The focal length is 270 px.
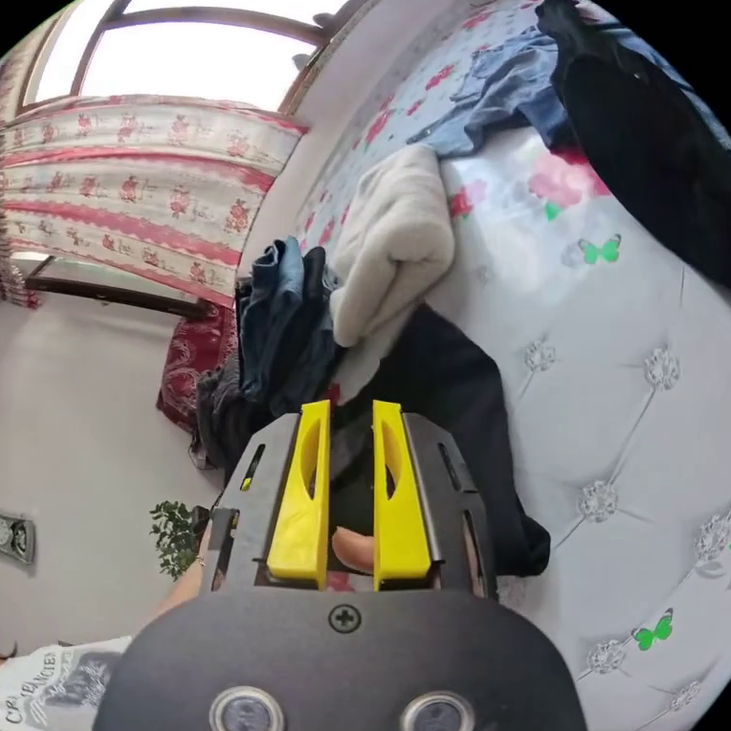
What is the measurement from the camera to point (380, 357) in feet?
1.411

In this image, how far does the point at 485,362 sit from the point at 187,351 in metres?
1.526

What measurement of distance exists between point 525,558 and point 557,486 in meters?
0.061

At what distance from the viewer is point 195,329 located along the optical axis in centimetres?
138.6

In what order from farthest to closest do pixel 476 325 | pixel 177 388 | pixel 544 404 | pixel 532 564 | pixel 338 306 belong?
1. pixel 177 388
2. pixel 338 306
3. pixel 476 325
4. pixel 544 404
5. pixel 532 564

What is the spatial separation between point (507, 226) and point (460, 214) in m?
0.096

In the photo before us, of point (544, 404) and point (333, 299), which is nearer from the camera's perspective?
point (544, 404)

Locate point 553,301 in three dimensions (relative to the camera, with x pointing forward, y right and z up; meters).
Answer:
(0.216, 0.173, 0.064)

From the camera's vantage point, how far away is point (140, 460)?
3.786 ft

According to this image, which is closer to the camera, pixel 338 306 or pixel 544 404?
pixel 544 404

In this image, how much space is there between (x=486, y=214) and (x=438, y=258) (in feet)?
0.323

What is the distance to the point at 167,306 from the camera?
1.304 meters

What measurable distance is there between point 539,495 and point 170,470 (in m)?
1.747

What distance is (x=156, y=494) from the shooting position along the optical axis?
3.660ft

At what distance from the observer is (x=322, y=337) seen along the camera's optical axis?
474 mm

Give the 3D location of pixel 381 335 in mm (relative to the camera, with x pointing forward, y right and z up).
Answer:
(449, 26, 50)

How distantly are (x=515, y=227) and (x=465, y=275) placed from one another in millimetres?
86

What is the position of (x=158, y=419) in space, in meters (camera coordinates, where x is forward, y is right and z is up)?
(1.347, -1.296, -0.295)

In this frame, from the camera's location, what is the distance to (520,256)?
258 millimetres

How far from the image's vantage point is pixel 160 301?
4.189ft

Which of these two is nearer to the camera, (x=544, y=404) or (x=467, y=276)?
(x=544, y=404)

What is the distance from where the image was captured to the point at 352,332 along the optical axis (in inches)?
16.99

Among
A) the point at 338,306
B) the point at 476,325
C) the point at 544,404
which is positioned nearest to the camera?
the point at 544,404
